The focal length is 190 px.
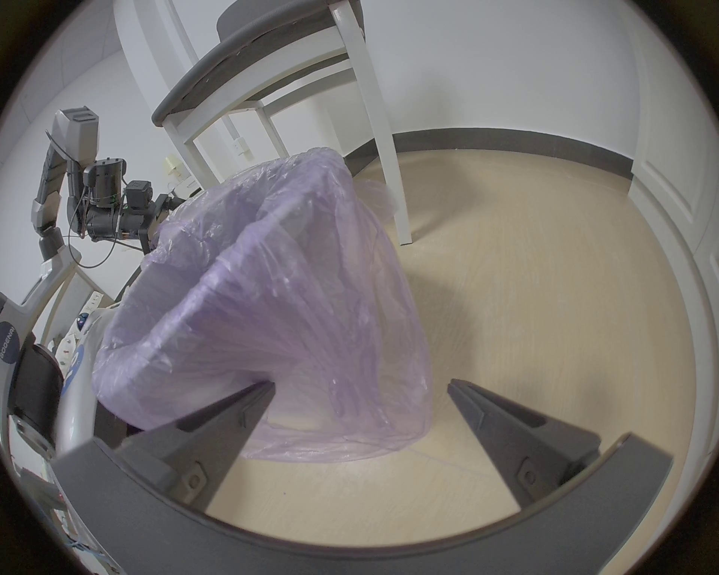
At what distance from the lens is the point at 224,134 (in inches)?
31.93

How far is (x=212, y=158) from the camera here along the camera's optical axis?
0.852 m

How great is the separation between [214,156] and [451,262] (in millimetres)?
1378

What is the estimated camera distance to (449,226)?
0.386m

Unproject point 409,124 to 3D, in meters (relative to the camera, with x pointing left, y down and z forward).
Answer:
(-0.224, -0.716, 0.689)

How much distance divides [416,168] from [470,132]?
1.052ft

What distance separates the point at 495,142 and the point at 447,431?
3.165 feet

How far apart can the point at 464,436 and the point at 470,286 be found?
21.5 centimetres

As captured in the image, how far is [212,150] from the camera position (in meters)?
0.835

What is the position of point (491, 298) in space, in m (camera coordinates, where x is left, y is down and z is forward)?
(-0.202, 0.017, 0.261)

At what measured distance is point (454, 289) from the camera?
0.292 metres

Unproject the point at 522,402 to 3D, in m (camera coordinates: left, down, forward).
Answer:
(-0.194, 0.137, 0.166)

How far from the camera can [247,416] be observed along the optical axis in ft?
0.216

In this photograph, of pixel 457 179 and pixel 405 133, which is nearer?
pixel 457 179

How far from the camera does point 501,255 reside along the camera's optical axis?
30.0 centimetres

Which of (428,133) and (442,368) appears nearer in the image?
(442,368)

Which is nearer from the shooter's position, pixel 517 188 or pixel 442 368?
pixel 442 368

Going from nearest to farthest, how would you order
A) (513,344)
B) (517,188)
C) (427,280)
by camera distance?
(513,344) → (427,280) → (517,188)

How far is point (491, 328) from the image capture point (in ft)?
0.772

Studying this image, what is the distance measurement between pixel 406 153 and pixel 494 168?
1.387ft

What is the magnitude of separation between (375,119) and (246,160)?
43.96 inches

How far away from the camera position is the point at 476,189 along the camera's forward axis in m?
0.446

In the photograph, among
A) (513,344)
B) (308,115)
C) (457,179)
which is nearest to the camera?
(513,344)
